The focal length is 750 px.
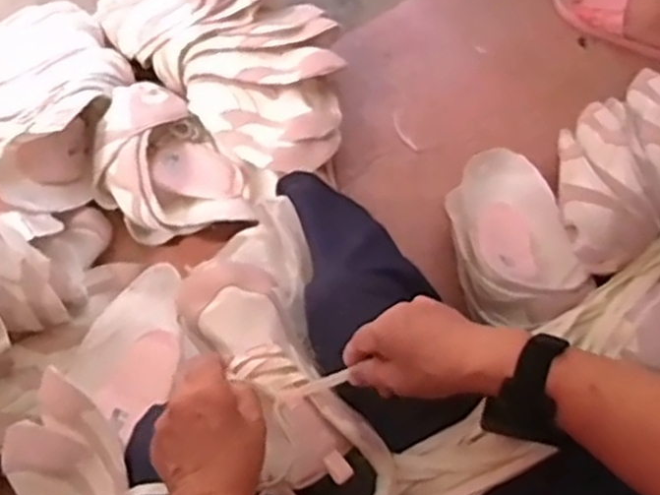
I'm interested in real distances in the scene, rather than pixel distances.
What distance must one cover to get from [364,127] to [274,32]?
0.195 meters

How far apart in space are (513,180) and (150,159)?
49.8 cm

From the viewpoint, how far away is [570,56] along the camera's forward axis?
1.155 metres

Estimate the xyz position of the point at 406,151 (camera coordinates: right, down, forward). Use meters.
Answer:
(0.115, -0.144, 1.107)

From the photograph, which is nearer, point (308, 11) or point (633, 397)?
point (633, 397)

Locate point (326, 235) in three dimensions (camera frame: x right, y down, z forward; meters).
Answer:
(-0.003, -0.012, 0.728)

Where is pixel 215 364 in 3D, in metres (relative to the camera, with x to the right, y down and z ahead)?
(-0.080, 0.082, 0.541)

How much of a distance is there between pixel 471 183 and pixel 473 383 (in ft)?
1.782

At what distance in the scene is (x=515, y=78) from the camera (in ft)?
3.758

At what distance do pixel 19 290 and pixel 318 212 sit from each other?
0.352m

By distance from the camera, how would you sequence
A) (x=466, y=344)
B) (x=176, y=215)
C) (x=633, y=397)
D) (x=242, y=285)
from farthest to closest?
(x=176, y=215) → (x=242, y=285) → (x=466, y=344) → (x=633, y=397)

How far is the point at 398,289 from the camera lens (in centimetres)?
63.6

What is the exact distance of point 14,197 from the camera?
0.915 m

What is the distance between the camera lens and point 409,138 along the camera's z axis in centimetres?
110.9

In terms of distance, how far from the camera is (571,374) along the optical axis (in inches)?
18.08

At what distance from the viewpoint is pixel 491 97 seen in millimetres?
1128

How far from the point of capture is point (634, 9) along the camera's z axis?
1.094 meters

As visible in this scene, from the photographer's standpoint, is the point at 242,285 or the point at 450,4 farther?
the point at 450,4

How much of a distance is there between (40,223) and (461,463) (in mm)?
614

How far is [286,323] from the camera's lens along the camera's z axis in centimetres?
65.6

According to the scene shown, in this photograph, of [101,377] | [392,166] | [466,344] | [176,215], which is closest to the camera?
[466,344]

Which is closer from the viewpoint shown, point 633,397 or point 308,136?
point 633,397

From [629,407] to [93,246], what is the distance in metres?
0.762
